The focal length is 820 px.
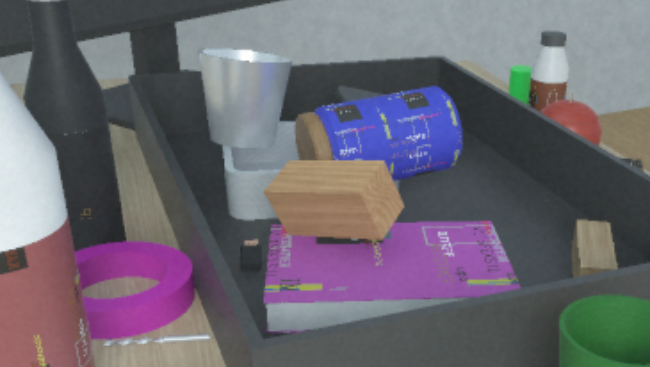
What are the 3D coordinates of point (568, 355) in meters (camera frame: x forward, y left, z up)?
(0.427, -0.133, -0.093)

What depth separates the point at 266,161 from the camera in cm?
94.0

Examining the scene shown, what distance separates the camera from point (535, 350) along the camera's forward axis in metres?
0.55

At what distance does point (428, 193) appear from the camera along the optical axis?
0.86m

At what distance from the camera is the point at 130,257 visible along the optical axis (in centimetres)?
70.5

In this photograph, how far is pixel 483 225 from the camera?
0.73m

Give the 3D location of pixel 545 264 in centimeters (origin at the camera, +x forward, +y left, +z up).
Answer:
(71.1, -19.8, -7.2)

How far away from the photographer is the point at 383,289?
0.62m

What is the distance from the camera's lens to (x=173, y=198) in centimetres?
74.4

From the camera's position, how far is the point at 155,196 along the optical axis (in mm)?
868

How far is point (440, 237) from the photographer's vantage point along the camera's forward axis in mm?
704
